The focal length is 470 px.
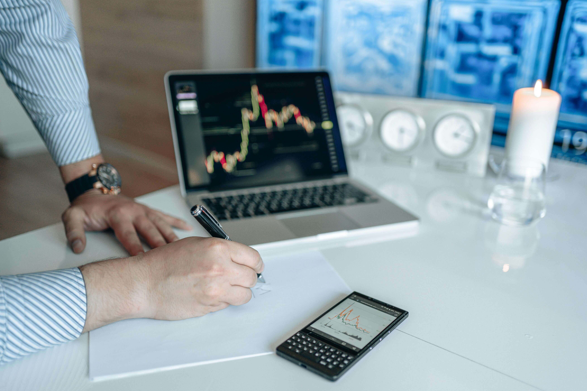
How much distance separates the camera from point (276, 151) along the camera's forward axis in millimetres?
1132

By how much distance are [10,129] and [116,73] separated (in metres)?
0.98

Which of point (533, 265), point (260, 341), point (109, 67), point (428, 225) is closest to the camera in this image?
point (260, 341)

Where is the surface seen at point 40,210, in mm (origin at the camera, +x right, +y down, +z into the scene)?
(-1363, 81, 2540)

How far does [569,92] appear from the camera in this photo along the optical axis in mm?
1370

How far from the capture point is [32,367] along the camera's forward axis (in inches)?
21.5

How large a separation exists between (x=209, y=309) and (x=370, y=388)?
0.24 meters

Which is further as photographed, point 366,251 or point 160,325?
point 366,251

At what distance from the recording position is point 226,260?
2.09 ft

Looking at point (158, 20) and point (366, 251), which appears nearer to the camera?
point (366, 251)

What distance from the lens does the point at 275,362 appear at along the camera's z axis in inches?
22.1

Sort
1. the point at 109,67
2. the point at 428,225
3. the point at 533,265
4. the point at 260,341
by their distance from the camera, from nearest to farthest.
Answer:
1. the point at 260,341
2. the point at 533,265
3. the point at 428,225
4. the point at 109,67

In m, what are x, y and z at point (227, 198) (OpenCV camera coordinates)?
(-0.14, 0.01, 1.01)

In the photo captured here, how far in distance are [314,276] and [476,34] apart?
45.6 inches

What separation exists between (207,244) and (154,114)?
2224 millimetres

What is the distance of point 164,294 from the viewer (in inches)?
24.6

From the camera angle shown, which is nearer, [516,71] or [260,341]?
[260,341]

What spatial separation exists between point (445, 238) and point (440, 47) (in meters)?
0.96

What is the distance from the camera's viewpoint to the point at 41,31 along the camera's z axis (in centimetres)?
89

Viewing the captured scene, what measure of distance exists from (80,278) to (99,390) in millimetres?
161

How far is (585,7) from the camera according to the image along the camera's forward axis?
1.30 meters

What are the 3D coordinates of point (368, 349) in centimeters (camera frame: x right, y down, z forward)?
(9, 19, 58)

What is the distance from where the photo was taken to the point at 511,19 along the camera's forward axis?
4.75ft
